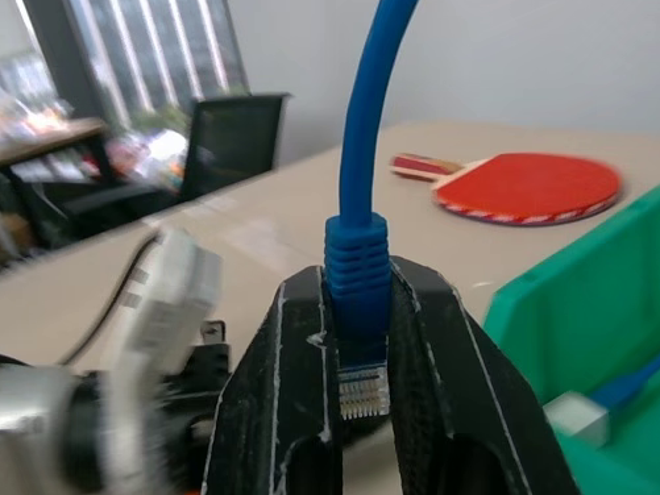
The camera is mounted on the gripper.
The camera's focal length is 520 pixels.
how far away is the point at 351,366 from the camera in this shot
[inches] Roughly 4 in from the viewpoint.
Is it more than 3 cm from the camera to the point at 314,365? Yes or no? Yes
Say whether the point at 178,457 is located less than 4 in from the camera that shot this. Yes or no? No
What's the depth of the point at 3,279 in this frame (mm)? Somewhere near 583 mm.
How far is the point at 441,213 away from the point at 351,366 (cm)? 44 cm or so.
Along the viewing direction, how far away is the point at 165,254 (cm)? Around 20 cm.
